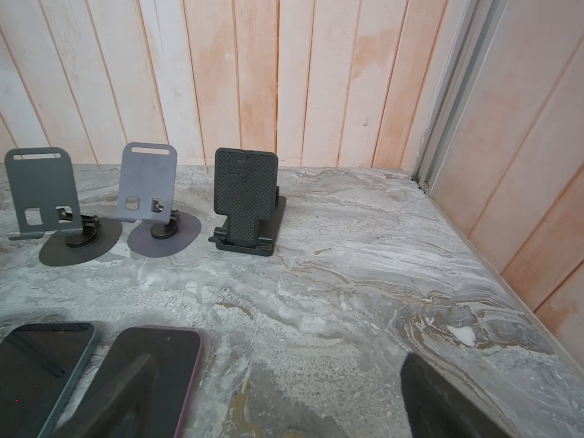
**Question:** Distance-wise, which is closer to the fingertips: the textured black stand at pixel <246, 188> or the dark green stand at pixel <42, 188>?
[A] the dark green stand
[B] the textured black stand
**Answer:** [B] the textured black stand

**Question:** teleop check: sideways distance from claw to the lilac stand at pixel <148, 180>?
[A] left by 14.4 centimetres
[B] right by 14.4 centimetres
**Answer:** [A] left by 14.4 centimetres

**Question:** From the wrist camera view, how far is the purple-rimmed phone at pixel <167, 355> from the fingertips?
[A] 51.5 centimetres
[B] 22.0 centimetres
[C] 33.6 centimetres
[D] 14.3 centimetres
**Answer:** [D] 14.3 centimetres

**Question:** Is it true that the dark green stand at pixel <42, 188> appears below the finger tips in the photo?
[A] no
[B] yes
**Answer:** [A] no

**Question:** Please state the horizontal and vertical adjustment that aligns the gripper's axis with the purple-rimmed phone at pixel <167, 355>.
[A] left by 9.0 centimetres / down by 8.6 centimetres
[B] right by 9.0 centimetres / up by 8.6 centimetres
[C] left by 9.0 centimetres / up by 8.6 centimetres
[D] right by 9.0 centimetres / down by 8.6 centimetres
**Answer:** [A] left by 9.0 centimetres / down by 8.6 centimetres

